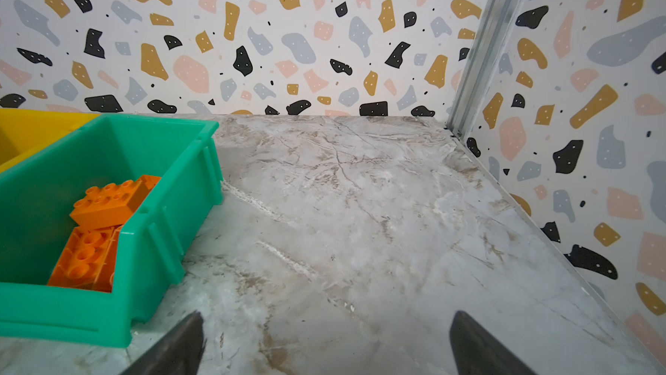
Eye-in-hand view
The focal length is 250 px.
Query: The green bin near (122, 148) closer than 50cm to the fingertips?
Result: yep
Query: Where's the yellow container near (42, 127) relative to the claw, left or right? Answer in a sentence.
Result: The yellow container is positioned to the gripper's left.
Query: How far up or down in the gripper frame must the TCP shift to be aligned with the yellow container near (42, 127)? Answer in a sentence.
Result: The gripper's vertical error to the yellow container near (42, 127), expressed in its own frame, is 2.1cm up.
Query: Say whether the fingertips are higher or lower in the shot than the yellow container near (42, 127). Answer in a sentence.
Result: The fingertips are lower in the shot.
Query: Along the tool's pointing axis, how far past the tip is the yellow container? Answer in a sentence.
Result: Moving straight along its axis, the tool tip reaches the level of the yellow container after 18.9cm.
